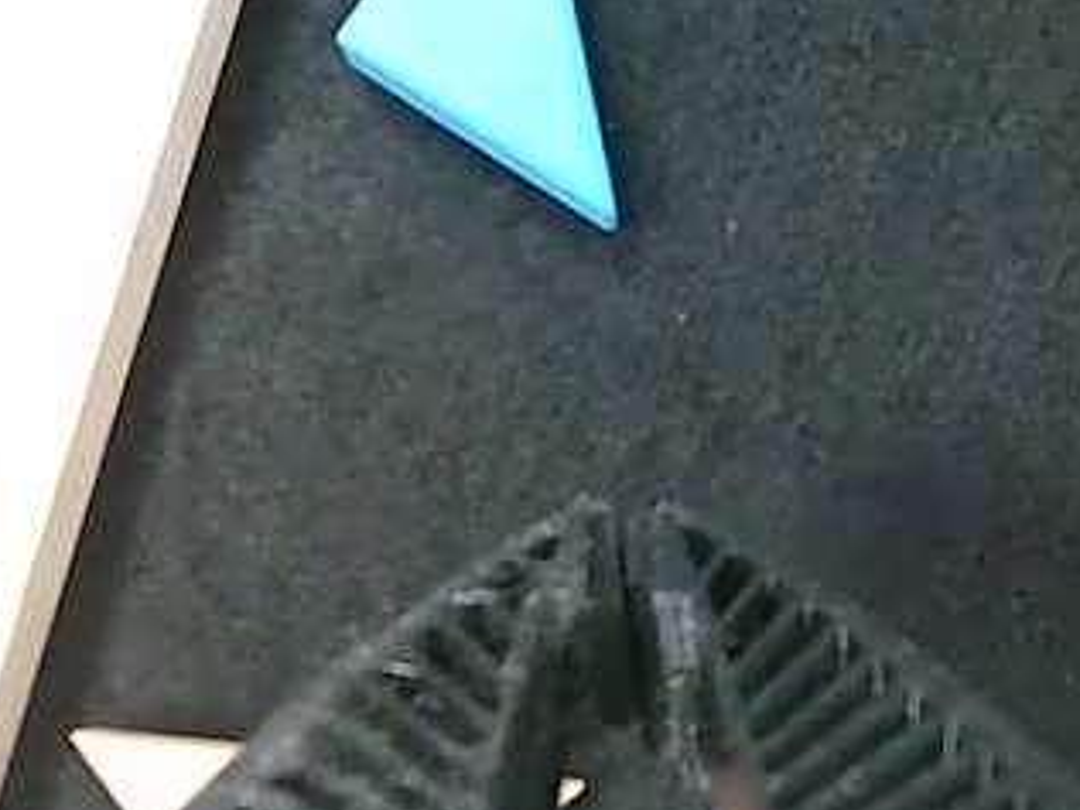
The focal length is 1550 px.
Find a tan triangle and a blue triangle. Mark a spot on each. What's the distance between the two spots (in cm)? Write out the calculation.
Tan triangle: pixel (155, 777), depth ≈ 14.8 cm
Blue triangle: pixel (466, 29), depth ≈ 15.9 cm
Offset in the image plane ≈ 7.8 cm
Depth offset = 15.9 - 14.8 = 1.1 cm
Total distance = √(offset in the image plane² + depth offset²) = √(7.8² + 1.1²) = 7.9 cm
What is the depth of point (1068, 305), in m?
0.167
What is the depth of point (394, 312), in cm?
16.2
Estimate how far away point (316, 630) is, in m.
0.157
